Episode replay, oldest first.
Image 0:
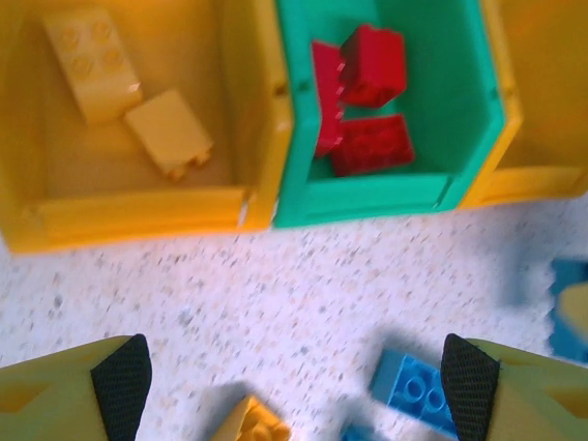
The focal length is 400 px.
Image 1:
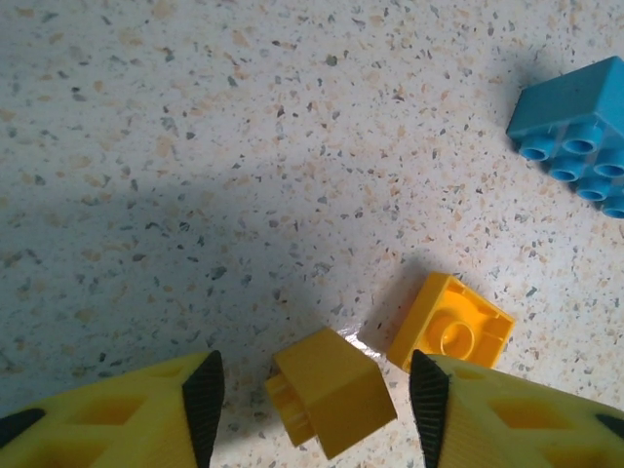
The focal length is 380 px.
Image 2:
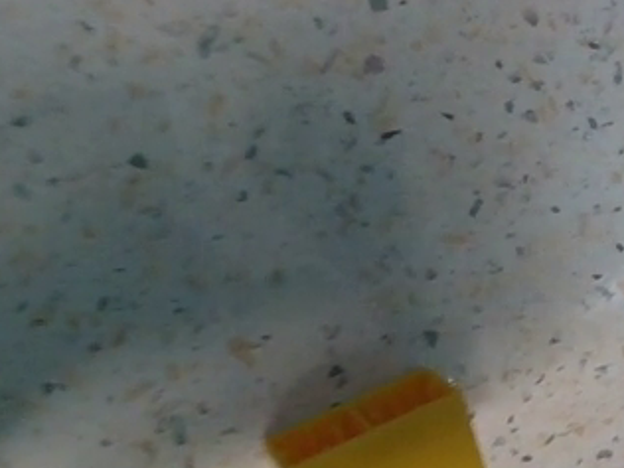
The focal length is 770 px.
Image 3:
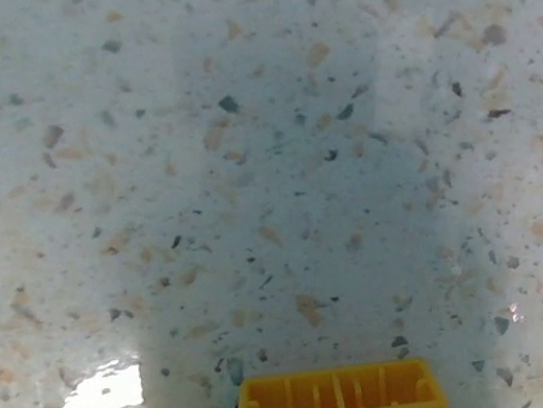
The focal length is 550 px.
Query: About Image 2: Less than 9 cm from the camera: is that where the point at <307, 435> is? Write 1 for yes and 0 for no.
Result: 0
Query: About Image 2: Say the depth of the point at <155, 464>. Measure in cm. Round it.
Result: 12
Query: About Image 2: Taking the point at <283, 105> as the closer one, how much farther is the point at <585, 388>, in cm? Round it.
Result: 2
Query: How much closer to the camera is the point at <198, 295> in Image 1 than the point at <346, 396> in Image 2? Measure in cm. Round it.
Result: 3
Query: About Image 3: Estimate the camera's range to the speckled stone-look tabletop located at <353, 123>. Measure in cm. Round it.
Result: 8
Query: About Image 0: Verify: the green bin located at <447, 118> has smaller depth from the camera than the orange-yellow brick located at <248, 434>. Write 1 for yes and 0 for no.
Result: 0
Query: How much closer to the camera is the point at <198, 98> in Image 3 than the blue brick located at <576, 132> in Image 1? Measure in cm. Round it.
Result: 3
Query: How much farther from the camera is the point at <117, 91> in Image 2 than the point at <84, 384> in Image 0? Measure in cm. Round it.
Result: 5
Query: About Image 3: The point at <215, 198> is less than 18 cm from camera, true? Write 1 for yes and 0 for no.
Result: 1
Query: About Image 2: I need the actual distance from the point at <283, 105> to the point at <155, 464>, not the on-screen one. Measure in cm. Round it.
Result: 6
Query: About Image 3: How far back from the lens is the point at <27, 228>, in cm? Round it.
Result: 9
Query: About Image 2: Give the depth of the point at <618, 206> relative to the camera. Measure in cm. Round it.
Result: 14
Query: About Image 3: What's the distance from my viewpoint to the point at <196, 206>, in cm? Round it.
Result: 9
